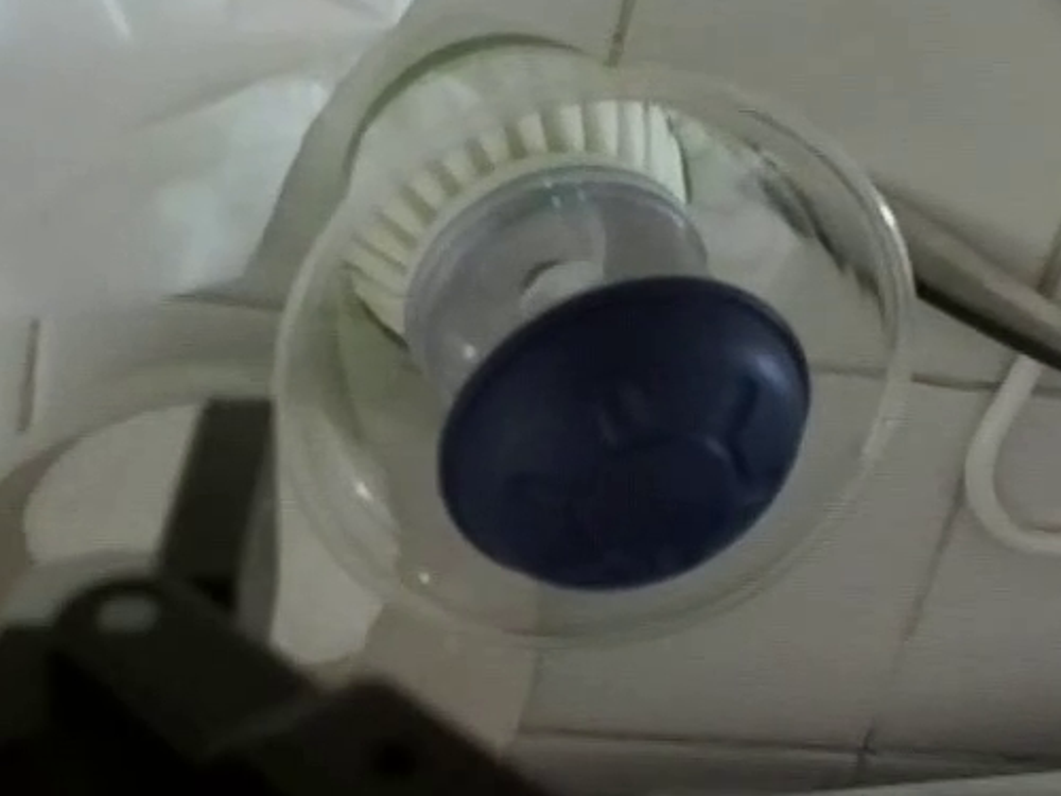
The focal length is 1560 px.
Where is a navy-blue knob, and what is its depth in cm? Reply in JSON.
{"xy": [629, 412], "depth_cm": 22.4}
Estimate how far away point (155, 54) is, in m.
0.284
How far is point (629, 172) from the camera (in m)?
0.259
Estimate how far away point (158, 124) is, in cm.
28.9
